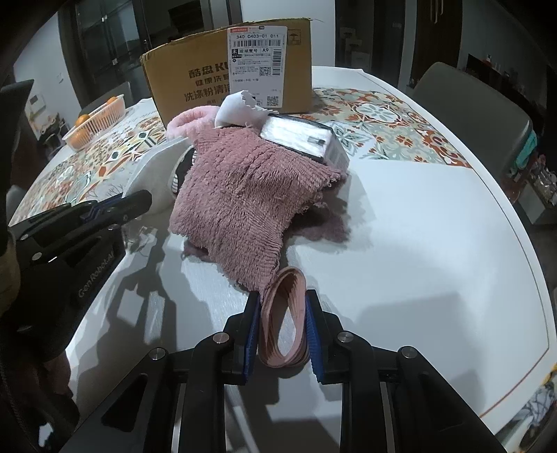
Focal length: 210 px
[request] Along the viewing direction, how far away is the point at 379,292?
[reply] 5.0 in
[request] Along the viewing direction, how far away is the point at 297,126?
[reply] 5.1 in
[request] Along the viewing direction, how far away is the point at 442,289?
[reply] 4.8 in
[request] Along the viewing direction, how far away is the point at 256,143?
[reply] 5.0 in
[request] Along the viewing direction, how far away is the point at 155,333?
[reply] 4.7 in
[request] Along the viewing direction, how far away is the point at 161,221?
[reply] 6.9 in
